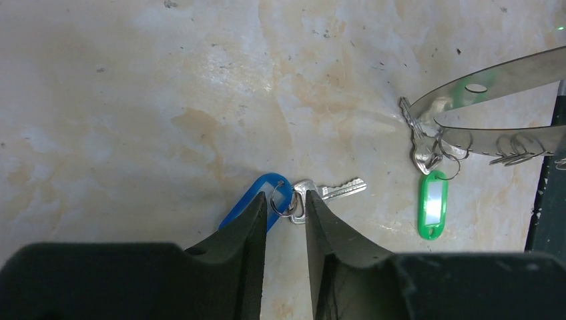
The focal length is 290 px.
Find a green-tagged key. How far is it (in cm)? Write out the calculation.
Location: (433, 199)
Opposite edges: (429, 239), (436, 170)
Size in the image = √((436 - 429)² + (239 - 170)²) = 69 px
Physical size ≈ 4.8 cm
Distance = focal length · physical size / size in the image = 290 · 4.8 / 69 = 20.2 cm
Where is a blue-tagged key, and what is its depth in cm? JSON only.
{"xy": [271, 183], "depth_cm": 15.7}
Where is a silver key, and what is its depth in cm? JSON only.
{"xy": [329, 193], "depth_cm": 17.1}
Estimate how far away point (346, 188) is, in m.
0.17
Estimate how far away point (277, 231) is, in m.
0.16
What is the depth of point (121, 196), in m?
0.13
